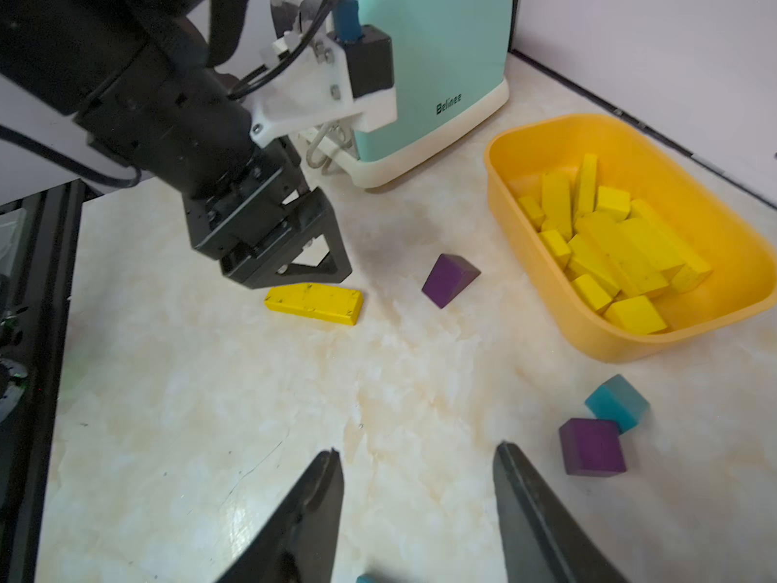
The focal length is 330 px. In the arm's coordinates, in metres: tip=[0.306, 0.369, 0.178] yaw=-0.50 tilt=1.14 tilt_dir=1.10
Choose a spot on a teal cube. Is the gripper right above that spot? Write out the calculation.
Teal cube: pixel (617, 403)
Going straight down, the gripper lands at: (431, 521)
Offset right in the image ≈ 0.128 m
Offset up in the image ≈ 0.060 m
Image right, in the arm's axes = (cos(yaw), sin(yaw)) = (cos(-0.50), sin(-0.50)) = (0.878, -0.479)
Image up, in the arm's axes = (-sin(yaw), cos(yaw)) = (0.479, 0.878)
Move = offset right × image right + offset up × image up = 0.128 × (0.878, -0.479) + 0.060 × (0.479, 0.878) = (0.141, -0.009) m
Target = tip + move = (0.306, 0.369) + (0.141, -0.009) = (0.447, 0.360) m
Distance to move = √(0.141² + (-0.009)²) = 0.141 m
Lined up (within 0.02 m)? 0.141 ≥ 0.02, so no
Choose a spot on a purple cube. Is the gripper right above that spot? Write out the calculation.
Purple cube: pixel (591, 447)
Going straight down, the gripper lands at: (431, 521)
Offset right in the image ≈ 0.107 m
Offset up in the image ≈ 0.037 m
Image right, in the arm's axes = (cos(yaw), sin(yaw)) = (cos(-0.50), sin(-0.50)) = (0.878, -0.479)
Image up, in the arm's axes = (-sin(yaw), cos(yaw)) = (0.479, 0.878)
Move = offset right × image right + offset up × image up = 0.107 × (0.878, -0.479) + 0.037 × (0.479, 0.878) = (0.112, -0.019) m
Target = tip + move = (0.306, 0.369) + (0.112, -0.019) = (0.418, 0.350) m
Distance to move = √(0.112² + (-0.019)²) = 0.114 m
Lined up (within 0.02 m)? 0.114 ≥ 0.02, so no
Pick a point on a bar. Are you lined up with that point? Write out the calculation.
Bar: pixel (314, 302)
Going straight down, the gripper lands at: (431, 521)
Offset right in the image ≈ -0.107 m
Offset up in the image ≈ 0.157 m
Image right, in the arm's axes = (cos(yaw), sin(yaw)) = (cos(-0.50), sin(-0.50)) = (0.878, -0.479)
Image up, in the arm's axes = (-sin(yaw), cos(yaw)) = (0.479, 0.878)
Move = offset right × image right + offset up × image up = -0.107 × (0.878, -0.479) + 0.157 × (0.479, 0.878) = (-0.019, 0.189) m
Target = tip + move = (0.306, 0.369) + (-0.019, 0.189) = (0.287, 0.558) m
Distance to move = √((-0.019)² + 0.189²) = 0.190 m
Lined up (within 0.02 m)? 0.190 ≥ 0.02, so no
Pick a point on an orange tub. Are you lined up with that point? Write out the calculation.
Orange tub: pixel (619, 348)
Going straight down, the gripper lands at: (431, 521)
Offset right in the image ≈ 0.139 m
Offset up in the image ≈ 0.094 m
Image right, in the arm's axes = (cos(yaw), sin(yaw)) = (cos(-0.50), sin(-0.50)) = (0.878, -0.479)
Image up, in the arm's axes = (-sin(yaw), cos(yaw)) = (0.479, 0.878)
Move = offset right × image right + offset up × image up = 0.139 × (0.878, -0.479) + 0.094 × (0.479, 0.878) = (0.167, 0.016) m
Target = tip + move = (0.306, 0.369) + (0.167, 0.016) = (0.473, 0.385) m
Distance to move = √(0.167² + 0.016²) = 0.168 m
Lined up (within 0.02 m)? 0.168 ≥ 0.02, so no
